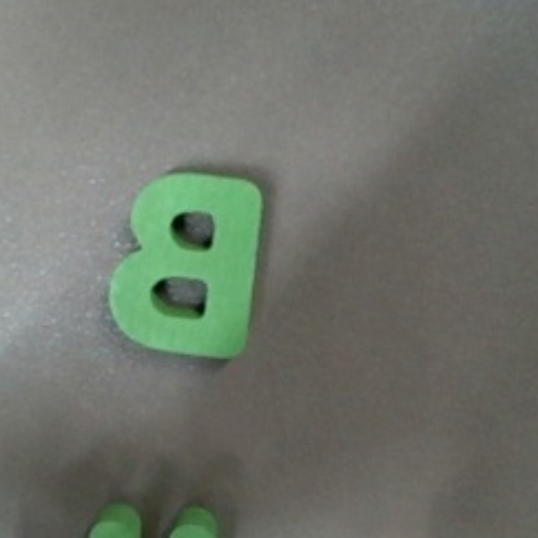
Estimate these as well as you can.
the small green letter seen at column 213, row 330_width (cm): 2.1
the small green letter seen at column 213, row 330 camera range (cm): 15.0
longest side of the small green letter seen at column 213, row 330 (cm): 3.1
